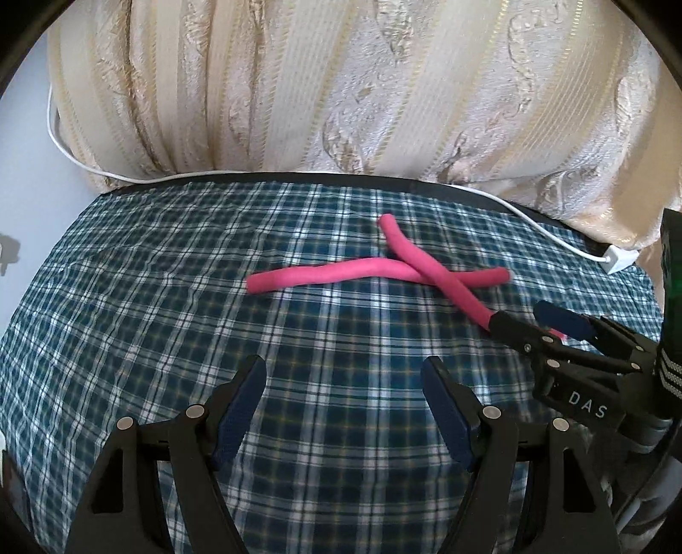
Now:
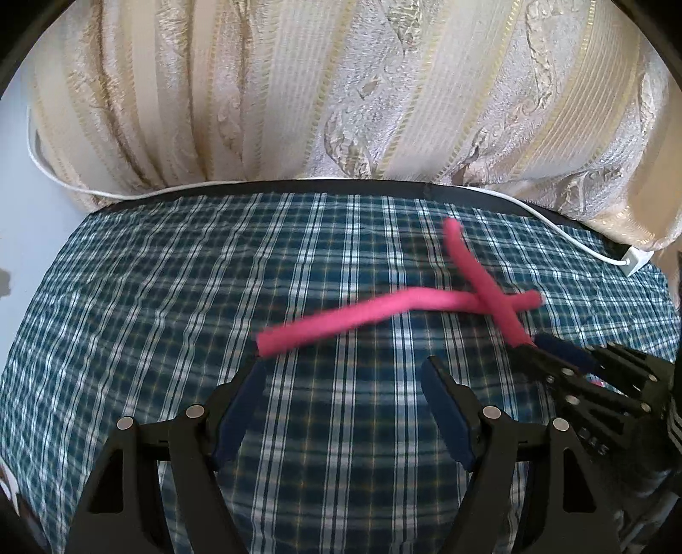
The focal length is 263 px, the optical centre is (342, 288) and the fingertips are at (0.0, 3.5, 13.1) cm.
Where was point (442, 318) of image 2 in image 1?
[416, 288]
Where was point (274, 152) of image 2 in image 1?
[277, 147]
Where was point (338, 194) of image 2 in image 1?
[332, 186]
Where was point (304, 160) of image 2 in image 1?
[304, 154]
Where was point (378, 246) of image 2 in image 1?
[364, 228]
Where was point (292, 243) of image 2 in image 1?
[289, 223]
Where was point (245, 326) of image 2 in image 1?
[244, 285]
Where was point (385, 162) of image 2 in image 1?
[376, 160]
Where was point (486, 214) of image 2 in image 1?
[466, 208]
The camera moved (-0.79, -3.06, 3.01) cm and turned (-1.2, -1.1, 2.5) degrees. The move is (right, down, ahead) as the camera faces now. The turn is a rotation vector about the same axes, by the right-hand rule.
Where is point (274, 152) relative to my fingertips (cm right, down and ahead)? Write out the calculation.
Match in image 1: (277, 147)
Lens distortion: too large to triangulate
Depth ~ 28.0 cm
Right of the camera ~ -8.2 cm
Down from the camera ~ -16.5 cm
Offset = (right, down, depth) - fingertips = (-8.2, -16.5, 28.0) - (0.0, 3.5, 13.1) = (-8.2, -20.0, 14.9) cm
Would closing now pinch that exact spot? no
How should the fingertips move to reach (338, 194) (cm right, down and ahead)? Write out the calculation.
Match in image 1: (332, 186)
Lens distortion: too large to triangulate
Depth ~ 28.8 cm
Right of the camera ~ -0.4 cm
Down from the camera ~ -10.7 cm
Offset = (right, down, depth) - fingertips = (-0.4, -10.7, 28.8) - (0.0, 3.5, 13.1) = (-0.4, -14.2, 15.7) cm
Would closing now pinch that exact spot? no
